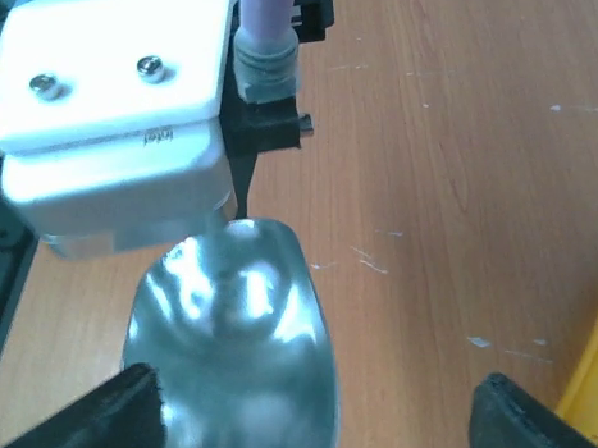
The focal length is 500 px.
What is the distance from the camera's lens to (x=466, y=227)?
363 millimetres

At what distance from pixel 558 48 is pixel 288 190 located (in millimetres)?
285

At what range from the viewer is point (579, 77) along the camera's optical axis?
1.398ft

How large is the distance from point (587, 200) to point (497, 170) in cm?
6.8

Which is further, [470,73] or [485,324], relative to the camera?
[470,73]

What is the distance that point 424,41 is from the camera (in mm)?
466

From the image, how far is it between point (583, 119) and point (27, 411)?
18.29 inches

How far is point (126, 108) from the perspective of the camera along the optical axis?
9.1cm

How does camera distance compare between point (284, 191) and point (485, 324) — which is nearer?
point (485, 324)

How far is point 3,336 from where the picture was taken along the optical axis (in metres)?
0.36

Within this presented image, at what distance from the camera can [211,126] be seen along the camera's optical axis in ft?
0.30

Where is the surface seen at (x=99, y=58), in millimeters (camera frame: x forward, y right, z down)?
(98, -39, -32)

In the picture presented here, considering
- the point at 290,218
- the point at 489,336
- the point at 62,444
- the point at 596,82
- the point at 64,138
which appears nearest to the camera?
the point at 62,444

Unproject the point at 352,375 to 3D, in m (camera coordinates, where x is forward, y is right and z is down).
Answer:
(0.318, 0.034, 0.096)

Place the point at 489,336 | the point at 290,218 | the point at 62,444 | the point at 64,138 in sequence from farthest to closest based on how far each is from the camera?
1. the point at 290,218
2. the point at 489,336
3. the point at 64,138
4. the point at 62,444

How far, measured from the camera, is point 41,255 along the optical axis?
38.5 cm

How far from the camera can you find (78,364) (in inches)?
13.36

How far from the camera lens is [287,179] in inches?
15.73

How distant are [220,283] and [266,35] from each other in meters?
0.11

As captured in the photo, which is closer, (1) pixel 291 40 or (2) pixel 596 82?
(1) pixel 291 40

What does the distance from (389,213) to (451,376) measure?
12.5 centimetres

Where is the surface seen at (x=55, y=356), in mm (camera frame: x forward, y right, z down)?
(344, -165, 90)

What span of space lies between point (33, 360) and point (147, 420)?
29.8cm
